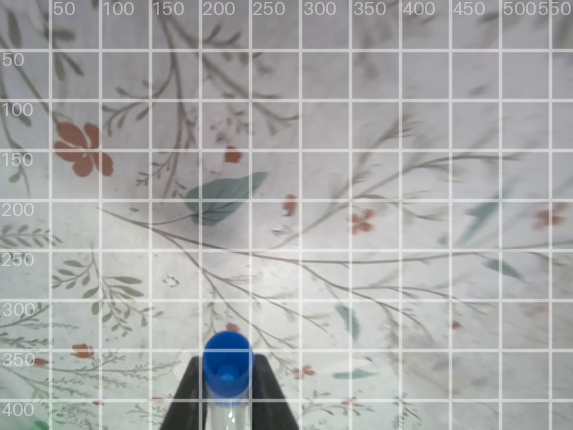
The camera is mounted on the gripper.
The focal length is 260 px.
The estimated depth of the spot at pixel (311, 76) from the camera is 8.7 cm.
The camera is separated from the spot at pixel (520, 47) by 10.1 cm.
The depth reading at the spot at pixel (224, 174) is 9.4 cm.
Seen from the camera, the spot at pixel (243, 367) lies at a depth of 8.0 cm.
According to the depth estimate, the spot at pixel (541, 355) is 21.3 cm from the camera.
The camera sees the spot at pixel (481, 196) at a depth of 12.9 cm.
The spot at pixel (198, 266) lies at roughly 11.1 cm from the camera.
